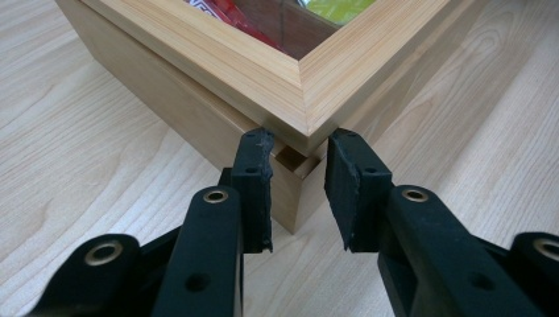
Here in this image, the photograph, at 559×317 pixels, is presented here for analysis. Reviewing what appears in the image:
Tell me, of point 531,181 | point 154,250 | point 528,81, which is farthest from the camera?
point 528,81

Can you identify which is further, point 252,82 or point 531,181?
point 531,181

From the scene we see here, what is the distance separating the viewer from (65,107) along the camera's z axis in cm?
21.7

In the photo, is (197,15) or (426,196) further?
(197,15)

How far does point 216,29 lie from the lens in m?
0.108

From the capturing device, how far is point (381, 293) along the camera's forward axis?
0.499ft

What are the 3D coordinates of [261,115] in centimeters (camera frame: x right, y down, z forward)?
(-0.6, -1.5, 9.9)

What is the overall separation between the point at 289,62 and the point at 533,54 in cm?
27.2

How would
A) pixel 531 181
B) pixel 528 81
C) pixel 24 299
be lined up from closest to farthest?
pixel 24 299 → pixel 531 181 → pixel 528 81

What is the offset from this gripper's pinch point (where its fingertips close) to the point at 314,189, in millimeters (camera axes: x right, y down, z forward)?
(5, 7, 13)

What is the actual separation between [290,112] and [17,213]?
0.191 m

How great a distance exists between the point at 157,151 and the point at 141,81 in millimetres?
47

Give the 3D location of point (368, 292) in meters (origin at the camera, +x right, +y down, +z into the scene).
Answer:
(0.049, 0.072, 0.152)

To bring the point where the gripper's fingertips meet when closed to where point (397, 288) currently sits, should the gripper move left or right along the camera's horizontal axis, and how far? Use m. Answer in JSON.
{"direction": "right", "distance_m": 0.018}

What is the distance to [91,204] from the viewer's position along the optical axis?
0.583 ft

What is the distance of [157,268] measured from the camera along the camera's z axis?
0.066 meters

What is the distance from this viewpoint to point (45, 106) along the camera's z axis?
0.218 meters

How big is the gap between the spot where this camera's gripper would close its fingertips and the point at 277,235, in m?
0.069

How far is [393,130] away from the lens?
8.12 inches

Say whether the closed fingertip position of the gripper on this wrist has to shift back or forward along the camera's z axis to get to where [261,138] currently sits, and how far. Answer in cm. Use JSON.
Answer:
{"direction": "back", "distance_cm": 1.8}

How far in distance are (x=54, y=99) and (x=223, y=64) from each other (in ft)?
0.646

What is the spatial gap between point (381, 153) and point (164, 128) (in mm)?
156

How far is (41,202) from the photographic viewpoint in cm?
17.8

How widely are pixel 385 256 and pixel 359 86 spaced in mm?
54

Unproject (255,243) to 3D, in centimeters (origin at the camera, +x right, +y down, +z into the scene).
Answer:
(-0.7, 2.5, 8.3)

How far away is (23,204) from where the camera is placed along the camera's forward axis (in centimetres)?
17.8

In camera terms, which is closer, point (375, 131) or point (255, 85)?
point (255, 85)
